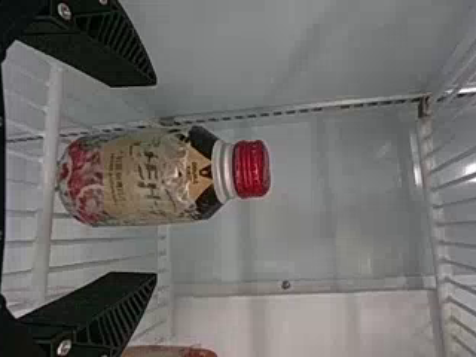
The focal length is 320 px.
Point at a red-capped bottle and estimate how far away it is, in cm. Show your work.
Location: (155, 176)
Edges: (58, 183), (269, 169)
Size in pixels = √((269 - 58)² + (183 - 169)²) = 211 px
Physical size ≈ 13.2 cm
Distance from the camera = focal length · physical size / size in pixels = 320 · 13.2 / 211 = 20.0 cm
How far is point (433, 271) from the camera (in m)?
0.331
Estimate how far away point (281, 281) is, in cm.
34.8
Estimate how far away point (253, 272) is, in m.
0.353
